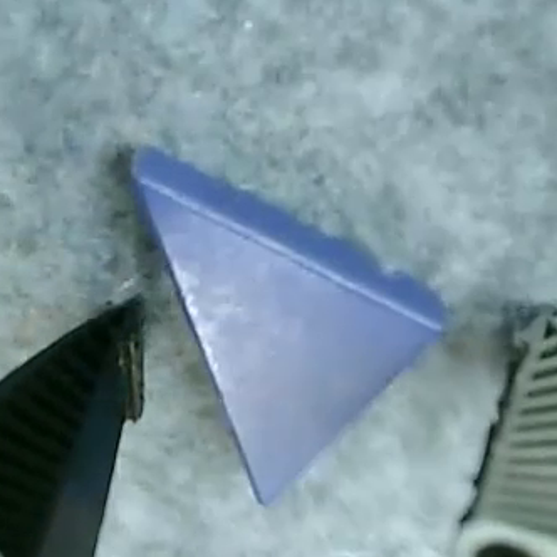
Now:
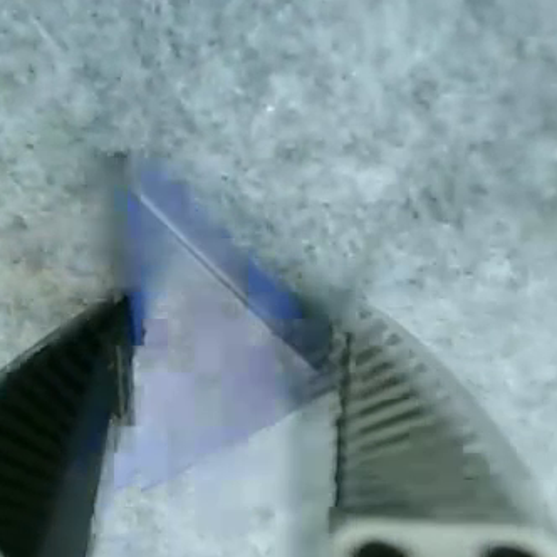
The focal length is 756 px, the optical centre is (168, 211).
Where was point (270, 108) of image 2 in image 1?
[247, 23]
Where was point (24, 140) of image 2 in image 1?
out of view
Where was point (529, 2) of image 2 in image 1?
out of view
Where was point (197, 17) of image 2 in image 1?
out of view
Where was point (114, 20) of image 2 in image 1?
out of view
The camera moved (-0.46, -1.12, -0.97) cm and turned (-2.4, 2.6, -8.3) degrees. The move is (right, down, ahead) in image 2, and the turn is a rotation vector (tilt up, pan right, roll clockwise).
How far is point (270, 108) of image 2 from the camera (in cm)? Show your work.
Same point in image 1: (247, 23)
Lens distortion: small
Corrected for the turn = (247, 23) rotated by (2.4, -2.6, 8.3) degrees = (242, 1)
Disparity in y = 1 − 108 = -107 px
Pixels from centre = 1 − 211 = -210 px
Depth = (focal length × move down − pixels from centre × move ahead) / disparity = (756 × (-1.12) − (-210) × (-0.97)) / (-107) = (-846.72 − 203.7) / (-107) = -1050.42 / (-107) = 9.8 cm
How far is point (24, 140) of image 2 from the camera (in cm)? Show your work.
Same point in image 1: out of view, so can't triangulate
Depth by eye ≈ 10.7 cm
